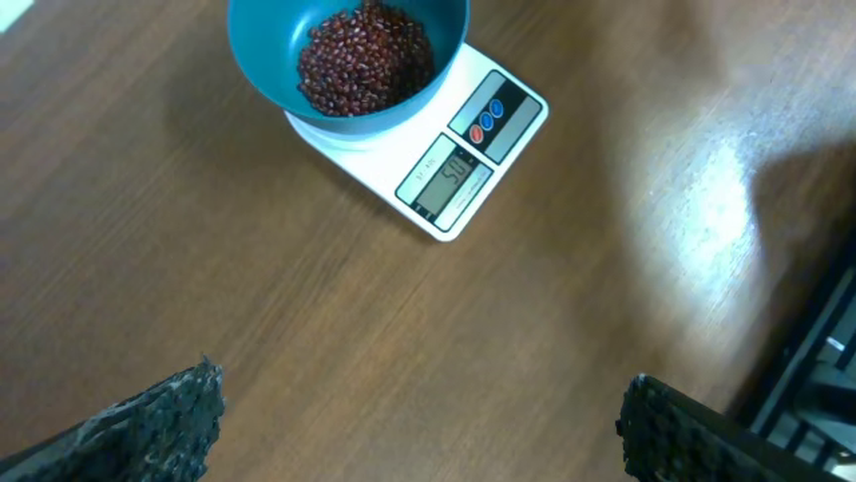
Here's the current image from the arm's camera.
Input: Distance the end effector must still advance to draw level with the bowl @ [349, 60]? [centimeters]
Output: It's 31.0 cm.
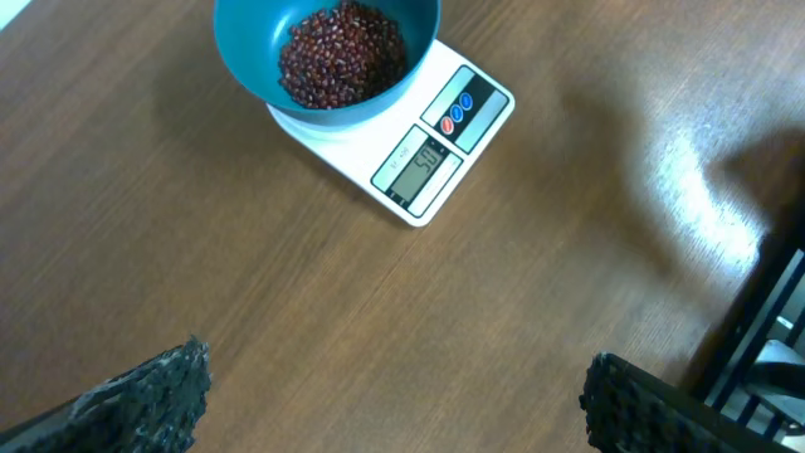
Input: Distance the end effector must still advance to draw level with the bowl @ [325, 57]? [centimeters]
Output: It's 31.0 cm.
